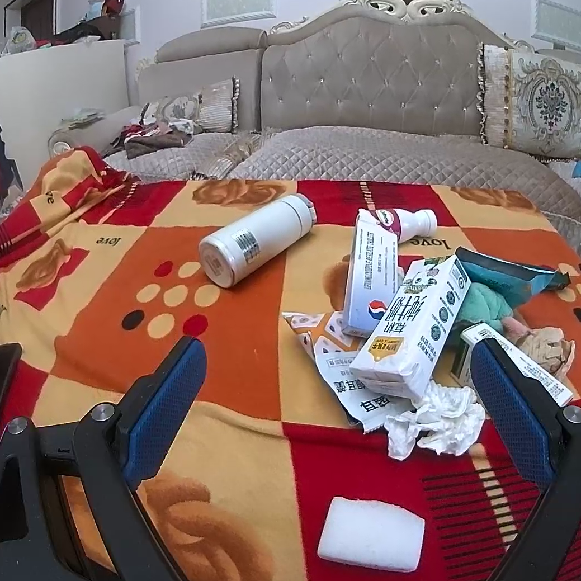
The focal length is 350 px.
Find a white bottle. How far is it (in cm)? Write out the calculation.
Location: (254, 241)
Edge pixels: (245, 215), (271, 259)
Apparent size = sqrt((271 - 245)^2 + (259 - 215)^2) = 51 px
Actual size: about 6.1 cm
Distance = focal length * actual size / apparent size = 350 * 6.1 / 51 = 41.9 cm
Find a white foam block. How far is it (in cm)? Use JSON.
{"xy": [372, 541], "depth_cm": 14.2}
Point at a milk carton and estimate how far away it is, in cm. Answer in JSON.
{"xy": [414, 328], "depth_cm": 23.0}
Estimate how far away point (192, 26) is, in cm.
165.1
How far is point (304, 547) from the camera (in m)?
0.16
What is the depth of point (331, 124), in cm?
162.7
